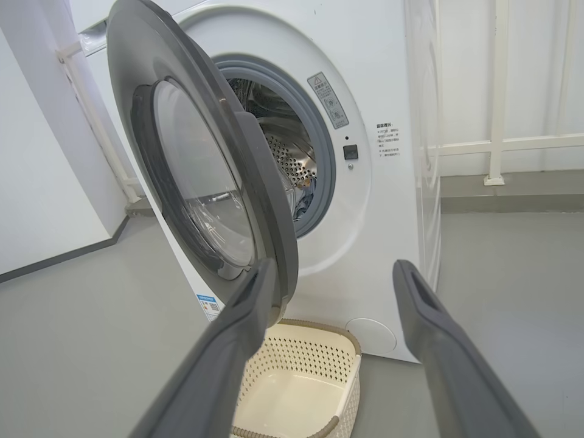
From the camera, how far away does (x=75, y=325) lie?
106.3 centimetres

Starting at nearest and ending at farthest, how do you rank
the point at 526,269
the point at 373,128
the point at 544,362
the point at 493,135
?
the point at 373,128, the point at 544,362, the point at 526,269, the point at 493,135

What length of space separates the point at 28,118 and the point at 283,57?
140.6cm

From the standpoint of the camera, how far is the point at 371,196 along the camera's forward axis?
441mm

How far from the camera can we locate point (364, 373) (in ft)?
1.925

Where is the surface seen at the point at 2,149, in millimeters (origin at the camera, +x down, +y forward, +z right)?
(-296, 1340, -1236)

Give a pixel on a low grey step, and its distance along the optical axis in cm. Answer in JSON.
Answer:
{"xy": [573, 197], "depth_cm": 87.2}

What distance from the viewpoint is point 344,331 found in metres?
0.547

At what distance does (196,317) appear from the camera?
929mm

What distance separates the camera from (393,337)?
0.548 metres

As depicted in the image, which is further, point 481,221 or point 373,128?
point 481,221

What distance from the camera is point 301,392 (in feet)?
1.974

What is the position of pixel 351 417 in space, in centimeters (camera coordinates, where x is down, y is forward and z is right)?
(30.8, 45.2, 9.3)

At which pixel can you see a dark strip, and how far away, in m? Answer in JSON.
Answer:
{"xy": [27, 267], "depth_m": 1.637}

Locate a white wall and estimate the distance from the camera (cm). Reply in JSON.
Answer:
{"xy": [9, 151], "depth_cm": 134.7}

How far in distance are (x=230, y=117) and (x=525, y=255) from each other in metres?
0.904

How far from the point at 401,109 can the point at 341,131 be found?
0.314 ft

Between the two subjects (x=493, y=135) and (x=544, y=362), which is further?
(x=493, y=135)

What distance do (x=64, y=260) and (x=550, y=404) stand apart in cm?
205.6

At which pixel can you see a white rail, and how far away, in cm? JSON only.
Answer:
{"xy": [495, 92], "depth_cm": 89.0}

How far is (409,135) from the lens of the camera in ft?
1.234
